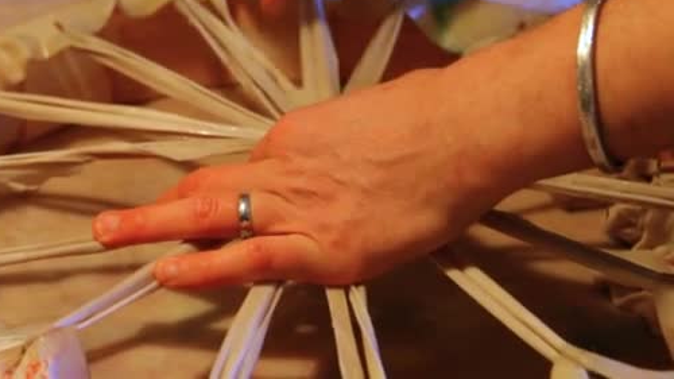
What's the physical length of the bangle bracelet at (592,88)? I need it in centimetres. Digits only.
6.2
